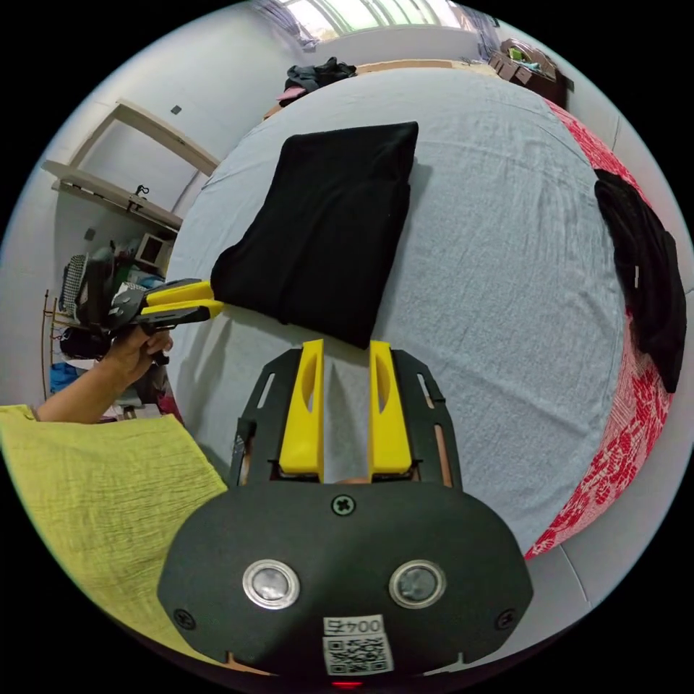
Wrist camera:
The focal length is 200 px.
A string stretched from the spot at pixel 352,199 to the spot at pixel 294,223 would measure 0.090 m.
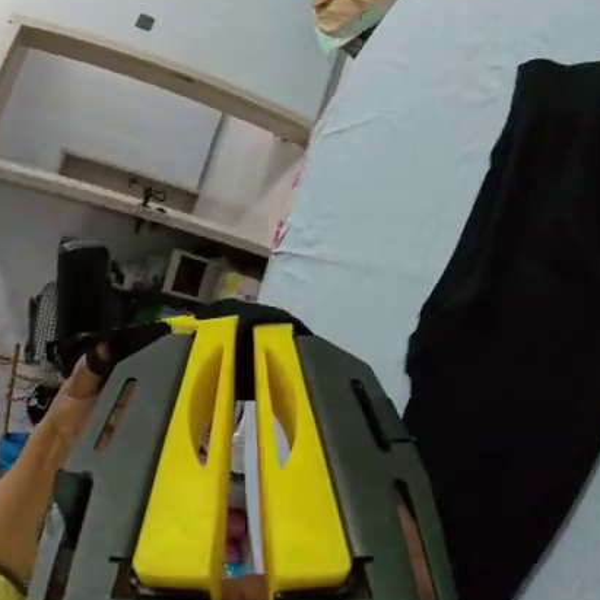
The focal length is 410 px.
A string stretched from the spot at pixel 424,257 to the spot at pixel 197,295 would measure 2.027 m.
